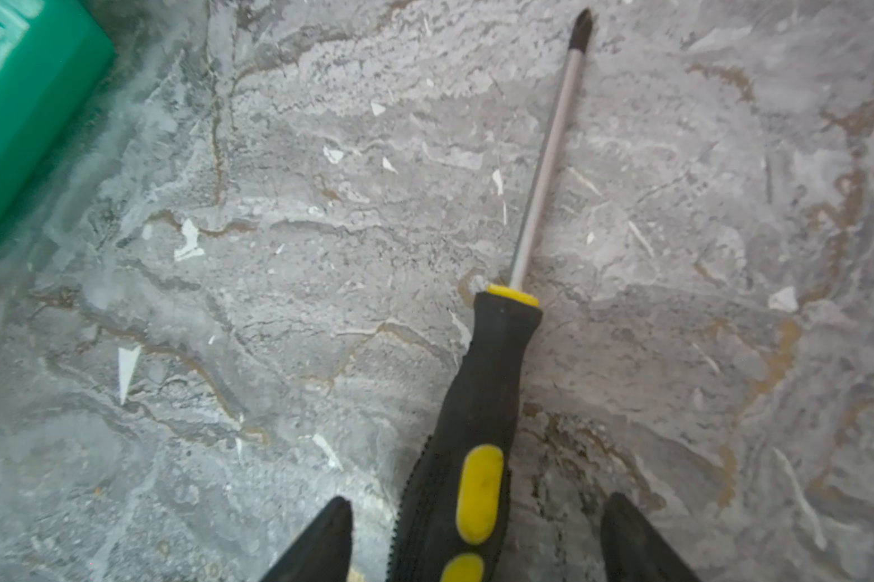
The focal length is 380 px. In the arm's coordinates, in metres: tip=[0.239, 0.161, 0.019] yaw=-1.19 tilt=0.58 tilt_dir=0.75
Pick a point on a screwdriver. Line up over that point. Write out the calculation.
Screwdriver: at (454, 502)
Spot straight below the gripper: (486, 518)
Error right in the image ≈ -0.005 m
Error up in the image ≈ 0.009 m
Image right, in the arm's axes = (cos(yaw), sin(yaw)) = (cos(-1.19), sin(-1.19)) = (0.372, -0.928)
Image up, in the arm's axes = (-sin(yaw), cos(yaw)) = (0.928, 0.372)
Move = error right × image right + error up × image up = -0.005 × (0.372, -0.928) + 0.009 × (0.928, 0.372) = (0.006, 0.008) m
Goal = tip + move = (0.239, 0.161) + (0.006, 0.008) = (0.245, 0.169) m
Length of the move = √(0.006² + 0.008²) = 0.010 m
Already lined up (within 0.02 m)? 0.010 < 0.02, so yes
